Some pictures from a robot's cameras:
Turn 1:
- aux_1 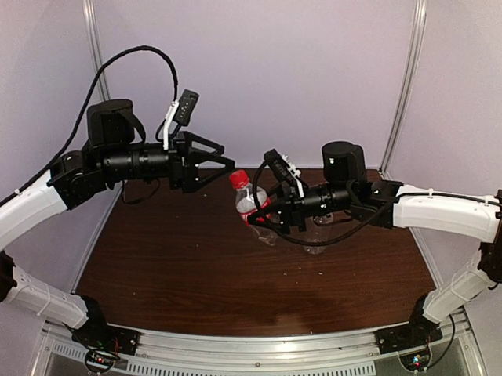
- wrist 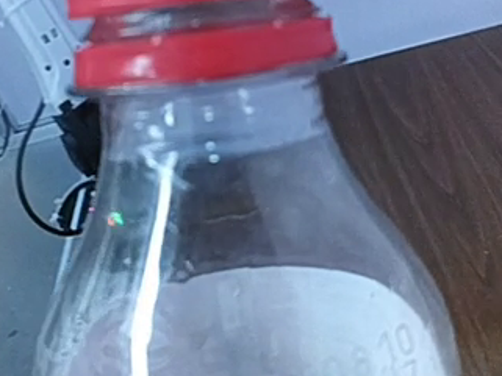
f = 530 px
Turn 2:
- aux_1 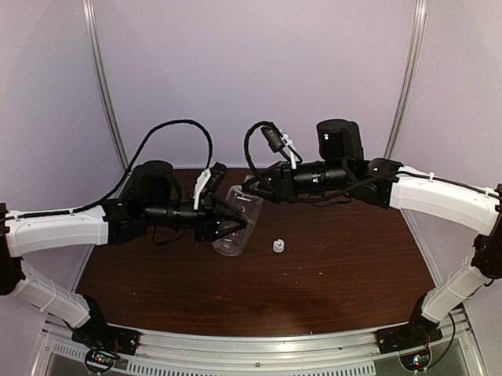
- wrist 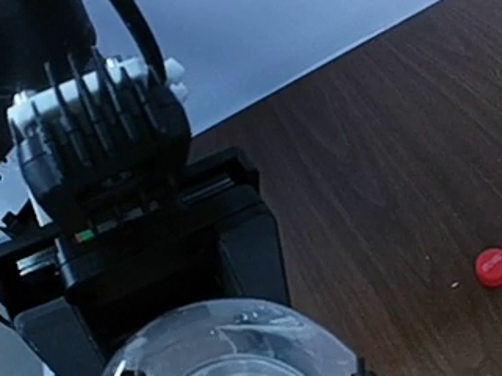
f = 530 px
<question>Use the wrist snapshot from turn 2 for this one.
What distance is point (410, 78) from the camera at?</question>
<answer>Around 59.6 centimeters.</answer>
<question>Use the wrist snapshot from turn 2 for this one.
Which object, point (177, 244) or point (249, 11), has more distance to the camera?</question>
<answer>Point (249, 11) is further.</answer>
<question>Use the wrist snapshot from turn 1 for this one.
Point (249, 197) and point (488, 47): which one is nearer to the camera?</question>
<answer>Point (249, 197) sits closer.</answer>
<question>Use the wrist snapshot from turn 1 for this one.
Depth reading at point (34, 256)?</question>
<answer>Looks like 56.4 centimeters.</answer>
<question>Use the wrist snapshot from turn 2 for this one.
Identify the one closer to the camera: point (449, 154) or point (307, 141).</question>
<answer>Should be point (449, 154).</answer>
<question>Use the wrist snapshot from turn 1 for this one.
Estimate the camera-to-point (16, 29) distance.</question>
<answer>Depth: 42.4 centimeters.</answer>
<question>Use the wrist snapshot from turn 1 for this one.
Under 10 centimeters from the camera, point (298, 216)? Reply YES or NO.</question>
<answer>YES</answer>
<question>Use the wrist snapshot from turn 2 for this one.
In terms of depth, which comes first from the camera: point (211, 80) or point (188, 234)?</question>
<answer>That would be point (188, 234).</answer>
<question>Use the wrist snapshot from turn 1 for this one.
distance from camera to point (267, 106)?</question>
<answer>About 6.1 centimeters.</answer>
